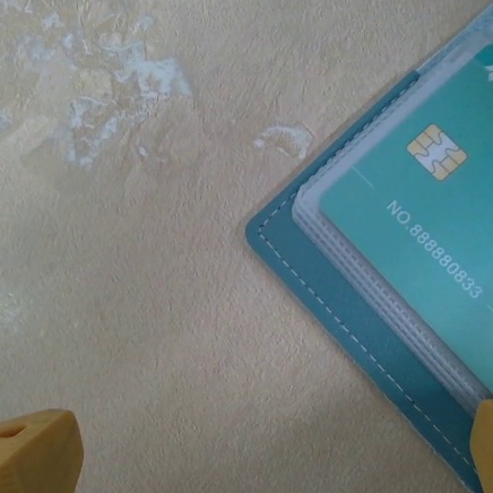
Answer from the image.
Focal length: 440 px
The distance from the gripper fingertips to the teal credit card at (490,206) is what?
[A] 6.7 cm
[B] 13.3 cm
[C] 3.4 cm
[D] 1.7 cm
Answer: [A] 6.7 cm
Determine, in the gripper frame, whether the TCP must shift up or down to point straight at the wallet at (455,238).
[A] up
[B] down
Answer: [A] up
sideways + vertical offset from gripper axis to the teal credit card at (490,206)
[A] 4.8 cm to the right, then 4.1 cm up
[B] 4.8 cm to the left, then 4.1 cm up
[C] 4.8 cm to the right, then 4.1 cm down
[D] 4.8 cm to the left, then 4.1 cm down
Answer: [A] 4.8 cm to the right, then 4.1 cm up
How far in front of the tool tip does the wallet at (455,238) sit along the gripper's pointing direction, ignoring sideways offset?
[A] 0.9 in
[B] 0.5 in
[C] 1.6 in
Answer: [A] 0.9 in
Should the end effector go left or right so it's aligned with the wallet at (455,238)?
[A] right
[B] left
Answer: [A] right
